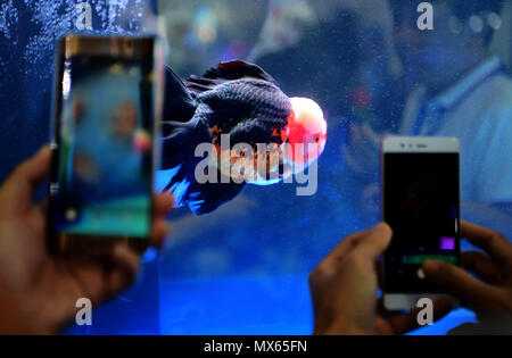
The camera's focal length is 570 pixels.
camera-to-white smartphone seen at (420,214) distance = 0.471m.
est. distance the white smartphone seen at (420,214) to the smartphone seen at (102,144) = 0.258m.
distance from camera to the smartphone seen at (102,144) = 0.378m.
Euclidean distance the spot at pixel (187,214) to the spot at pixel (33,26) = 0.285m.
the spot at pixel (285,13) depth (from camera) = 0.706m.
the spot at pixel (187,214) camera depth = 0.701m.
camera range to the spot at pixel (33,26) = 0.674m.
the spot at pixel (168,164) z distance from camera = 0.666m.
